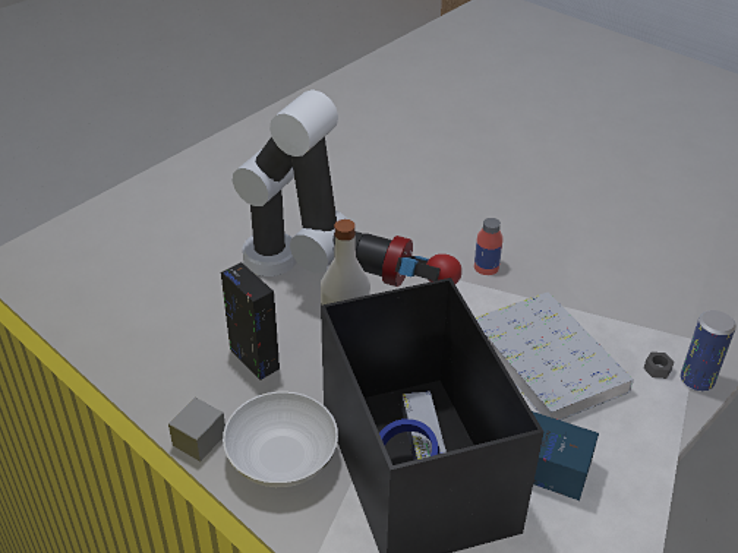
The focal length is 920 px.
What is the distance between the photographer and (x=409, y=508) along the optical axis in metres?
1.180

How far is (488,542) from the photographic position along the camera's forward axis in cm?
129.5

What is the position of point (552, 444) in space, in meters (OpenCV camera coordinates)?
(0.260, 0.238, 1.345)

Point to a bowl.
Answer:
[280,439]

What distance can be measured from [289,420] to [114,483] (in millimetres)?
478

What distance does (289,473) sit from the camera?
1.370m

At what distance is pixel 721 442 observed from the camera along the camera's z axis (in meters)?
2.295

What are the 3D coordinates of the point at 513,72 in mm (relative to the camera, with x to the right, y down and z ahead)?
(352, -501, 2280)

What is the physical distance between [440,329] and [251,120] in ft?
2.925

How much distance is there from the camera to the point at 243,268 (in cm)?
145.1

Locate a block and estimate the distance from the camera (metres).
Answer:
(196, 429), 1.366 metres

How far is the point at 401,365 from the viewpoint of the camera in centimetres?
146.0

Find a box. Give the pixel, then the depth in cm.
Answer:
(251, 321), 143.3 cm

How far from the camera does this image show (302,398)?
1.427 m

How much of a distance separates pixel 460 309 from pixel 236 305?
0.356 meters

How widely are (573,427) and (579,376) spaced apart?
0.457 ft

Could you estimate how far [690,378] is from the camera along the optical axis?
1500 mm
